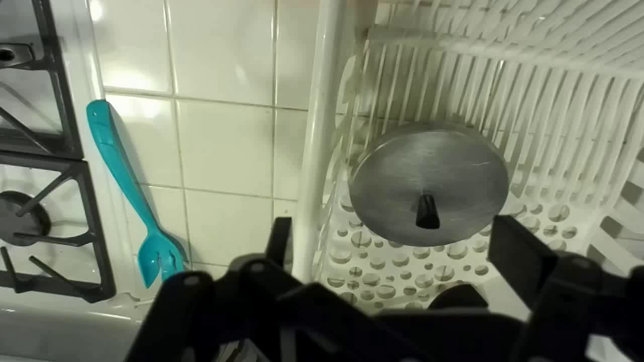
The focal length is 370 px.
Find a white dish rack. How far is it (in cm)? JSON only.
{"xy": [316, 151], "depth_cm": 30.4}
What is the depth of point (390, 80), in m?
0.377
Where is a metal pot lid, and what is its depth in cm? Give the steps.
Position in the image: (430, 171)
Endpoints: (348, 184), (508, 184)
Apparent size = 508 − 348 = 160 px
Physical size ≈ 15.5 cm
Distance = focal length × physical size / apparent size = 370 × 15.5 / 160 = 35.8 cm
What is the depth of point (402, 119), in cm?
38.9
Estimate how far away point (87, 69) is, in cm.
40.8
